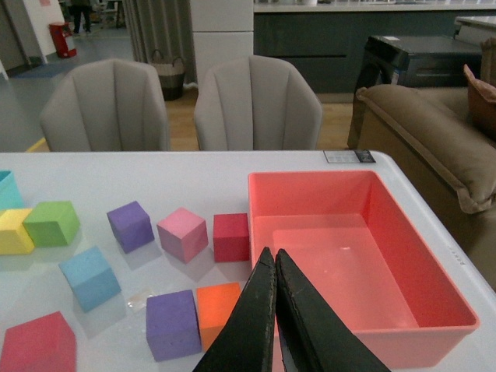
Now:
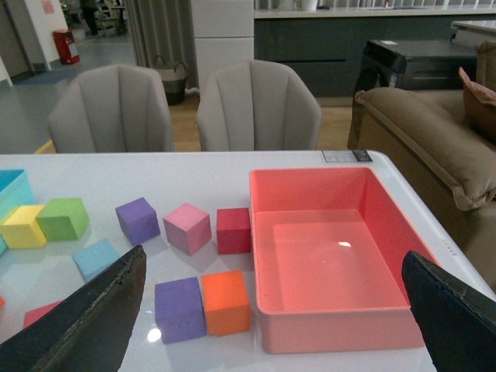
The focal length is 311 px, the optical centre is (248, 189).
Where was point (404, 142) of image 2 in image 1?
[407, 141]
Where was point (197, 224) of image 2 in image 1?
[193, 231]
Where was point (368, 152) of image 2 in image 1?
[371, 152]
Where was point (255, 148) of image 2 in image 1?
[254, 147]
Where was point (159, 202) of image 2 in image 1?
[153, 206]
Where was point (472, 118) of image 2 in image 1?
[476, 117]
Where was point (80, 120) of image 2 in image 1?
[74, 116]
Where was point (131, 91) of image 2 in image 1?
[127, 87]
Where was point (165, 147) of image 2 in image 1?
[161, 145]
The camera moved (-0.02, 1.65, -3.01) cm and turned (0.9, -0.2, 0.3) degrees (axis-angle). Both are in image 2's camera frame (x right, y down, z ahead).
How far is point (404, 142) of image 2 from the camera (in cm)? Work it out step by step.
Match in image 1: (407, 141)
Lens distortion: small
Corrected for the turn = (407, 141) rotated by (-0.9, 0.2, -0.3) degrees = (408, 145)
Parallax in x = 408 - 404 = 4 px, too small to triangulate
Estimated depth ≈ 129.8 cm
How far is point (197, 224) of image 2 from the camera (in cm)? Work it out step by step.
Match in image 1: (193, 231)
Lens distortion: small
Corrected for the turn = (193, 231) rotated by (-0.9, 0.2, -0.3) degrees = (194, 236)
Parallax in y = 236 - 224 = 12 px
Pixels from centre = 236 - 189 = 47 px
Depth = (focal length × move down - pixels from centre × move ahead) / parallax = (311 × 1.65 - 47 × (-3.01)) / 12 = (513.15 - (-141.47)) / 12 = 654.62 / 12 = 54.6 cm
